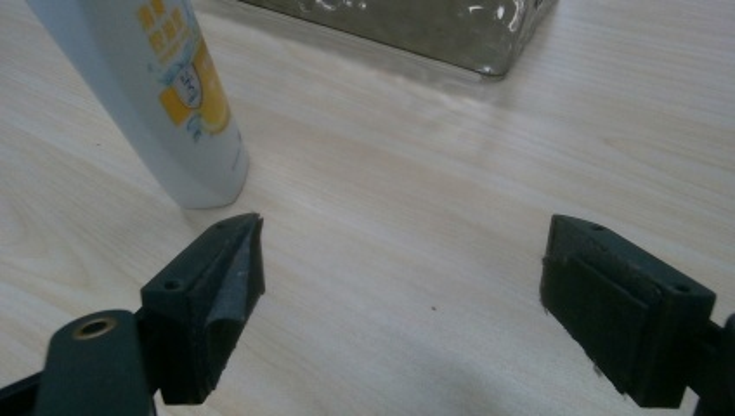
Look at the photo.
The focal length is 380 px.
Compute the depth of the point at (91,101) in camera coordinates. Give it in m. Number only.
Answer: 0.234
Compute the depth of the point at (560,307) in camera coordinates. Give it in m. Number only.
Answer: 0.090
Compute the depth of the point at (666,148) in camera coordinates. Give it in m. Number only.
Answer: 0.200
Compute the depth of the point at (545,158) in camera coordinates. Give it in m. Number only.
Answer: 0.197
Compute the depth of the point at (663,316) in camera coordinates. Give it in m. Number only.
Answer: 0.064
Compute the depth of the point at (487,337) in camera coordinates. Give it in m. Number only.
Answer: 0.143
